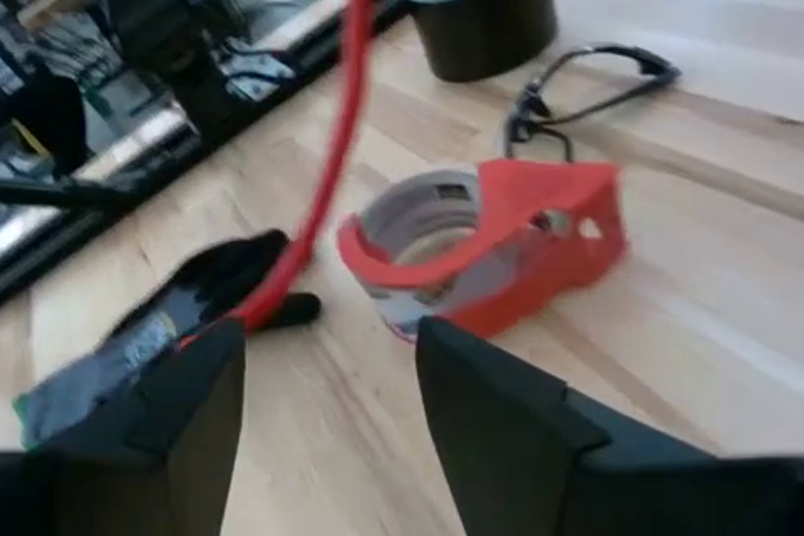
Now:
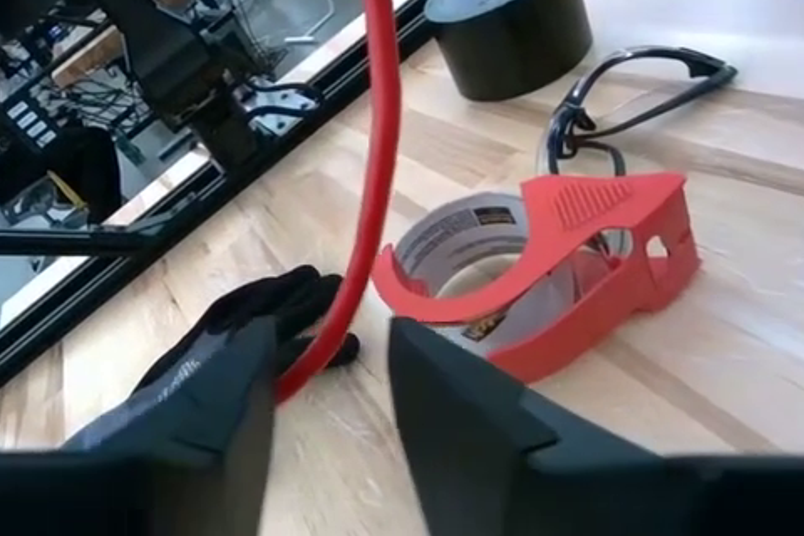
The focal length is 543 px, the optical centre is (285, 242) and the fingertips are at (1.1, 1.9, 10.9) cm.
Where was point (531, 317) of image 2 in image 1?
[477, 285]
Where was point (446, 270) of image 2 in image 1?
[405, 239]
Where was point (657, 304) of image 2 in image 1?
[587, 278]
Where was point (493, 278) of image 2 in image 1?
[447, 249]
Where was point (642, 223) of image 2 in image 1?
[579, 207]
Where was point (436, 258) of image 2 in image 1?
[397, 228]
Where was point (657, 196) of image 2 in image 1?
[593, 184]
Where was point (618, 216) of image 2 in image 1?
[560, 199]
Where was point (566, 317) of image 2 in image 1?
[508, 287]
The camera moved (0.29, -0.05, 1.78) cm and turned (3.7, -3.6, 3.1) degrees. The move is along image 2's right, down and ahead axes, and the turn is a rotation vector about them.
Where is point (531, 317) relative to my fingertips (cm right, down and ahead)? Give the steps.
In image 1: (477, 285)
Lens distortion: small, but the parallax is too slight for a reliable depth
Depth: about 22.9 cm
Right of the camera = (x - centre x) * depth / focal length = (531 - 285) * 22.9 / 543 = 10.4 cm
Down from the camera = (y - centre y) * depth / focal length = (317 - 242) * 22.9 / 543 = 3.2 cm
Offset = (right, down, depth) - fingertips = (10.4, 3.2, 22.9) - (1.1, 1.9, 10.9) = (9.3, 1.3, 12.0) cm
Between the fingers? no
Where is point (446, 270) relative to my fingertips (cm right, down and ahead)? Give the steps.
In image 1: (405, 239)
Lens distortion: small
Without the rotation = (405, 239) rotated by (-3.7, 3.6, -3.1) degrees = (442, 267)
Parallax in x = 442 - 446 = -4 px, too small to triangulate
Depth: about 30.4 cm
Right of the camera = (x - centre x) * depth / focal length = (446 - 285) * 30.4 / 543 = 9.0 cm
Down from the camera = (y - centre y) * depth / focal length = (270 - 242) * 30.4 / 543 = 1.6 cm
Offset = (right, down, depth) - fingertips = (9.0, 1.6, 30.4) - (1.1, 1.9, 10.9) = (7.9, -0.3, 19.5) cm
Between the fingers? no
